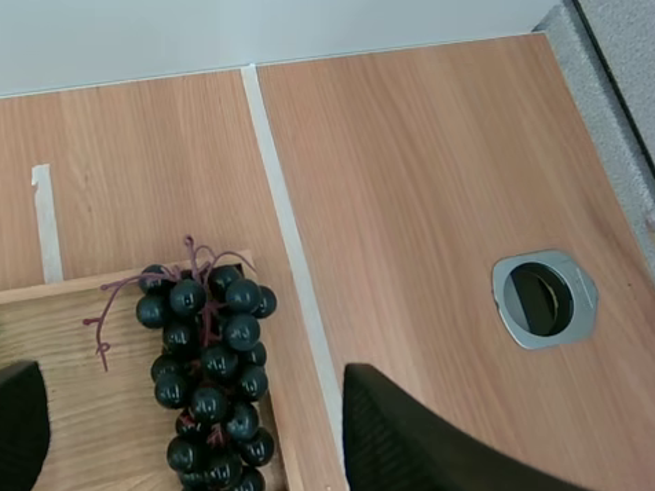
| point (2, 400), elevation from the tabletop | 25.2 cm |
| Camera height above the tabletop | 36.0 cm |
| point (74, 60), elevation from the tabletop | 3.0 cm |
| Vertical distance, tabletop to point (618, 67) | 4.7 cm |
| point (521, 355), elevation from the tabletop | 0.0 cm |
